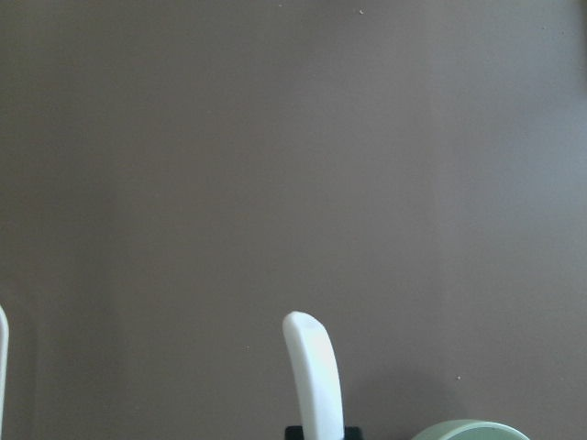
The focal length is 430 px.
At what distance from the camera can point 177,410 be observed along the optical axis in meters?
0.283

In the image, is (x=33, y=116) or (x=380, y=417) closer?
(x=33, y=116)

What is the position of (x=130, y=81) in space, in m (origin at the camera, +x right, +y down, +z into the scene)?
(-0.116, -0.100, 0.302)

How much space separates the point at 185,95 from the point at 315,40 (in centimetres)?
11.8

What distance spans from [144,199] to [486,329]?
0.974 feet

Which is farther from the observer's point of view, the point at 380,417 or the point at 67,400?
the point at 380,417

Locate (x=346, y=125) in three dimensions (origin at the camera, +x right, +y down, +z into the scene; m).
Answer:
(0.043, -0.080, 0.349)

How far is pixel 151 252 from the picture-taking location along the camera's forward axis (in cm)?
29.2

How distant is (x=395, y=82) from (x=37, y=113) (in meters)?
0.277

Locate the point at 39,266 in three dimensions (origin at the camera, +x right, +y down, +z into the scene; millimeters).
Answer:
(-161, 28, 270)

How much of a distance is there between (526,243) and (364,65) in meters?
0.217

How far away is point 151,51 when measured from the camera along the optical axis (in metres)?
0.310

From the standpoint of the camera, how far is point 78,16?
0.977 ft

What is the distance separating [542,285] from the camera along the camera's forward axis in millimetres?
389

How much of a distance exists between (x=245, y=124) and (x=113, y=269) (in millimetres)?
140

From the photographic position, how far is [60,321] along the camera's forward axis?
26.9 centimetres

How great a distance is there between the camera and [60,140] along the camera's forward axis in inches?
11.17

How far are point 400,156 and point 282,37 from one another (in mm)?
137

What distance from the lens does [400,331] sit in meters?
0.340

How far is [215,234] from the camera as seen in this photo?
0.306 meters

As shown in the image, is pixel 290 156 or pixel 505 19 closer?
pixel 290 156

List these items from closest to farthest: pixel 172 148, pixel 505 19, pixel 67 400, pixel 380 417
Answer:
pixel 67 400
pixel 172 148
pixel 380 417
pixel 505 19

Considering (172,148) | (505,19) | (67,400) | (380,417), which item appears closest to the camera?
(67,400)
